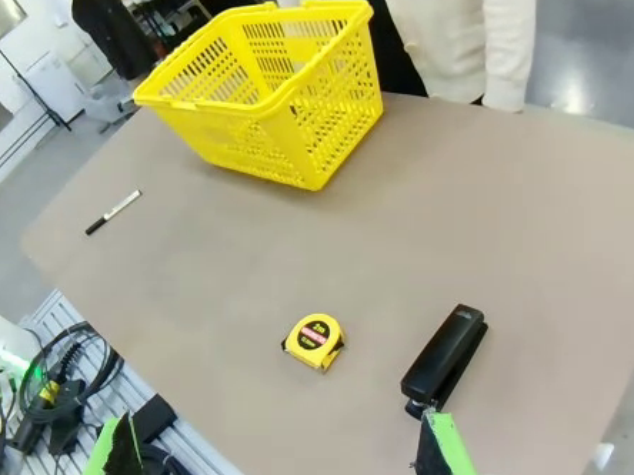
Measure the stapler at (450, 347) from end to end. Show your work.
Physical span ≈ 12.2 cm
Edge pixels: (409, 414), (474, 308)
Span in pixels = √((474 − 409)² + (414 − 308)²) = 124 px
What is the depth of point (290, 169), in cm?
70.7
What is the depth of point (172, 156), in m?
1.019
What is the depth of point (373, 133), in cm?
77.1
